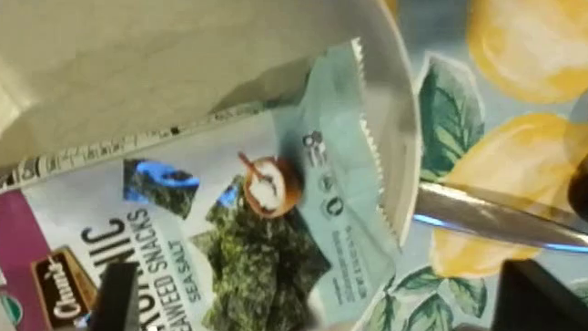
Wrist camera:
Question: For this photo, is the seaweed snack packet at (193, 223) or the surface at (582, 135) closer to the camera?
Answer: the seaweed snack packet at (193, 223)

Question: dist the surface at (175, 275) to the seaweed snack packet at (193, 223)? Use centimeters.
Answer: 1.9 cm

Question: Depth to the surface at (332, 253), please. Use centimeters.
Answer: 22.1 cm

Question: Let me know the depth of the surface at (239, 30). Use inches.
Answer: 9.1 in

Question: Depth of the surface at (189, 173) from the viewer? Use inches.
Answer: 7.8 in

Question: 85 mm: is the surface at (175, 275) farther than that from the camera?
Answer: yes

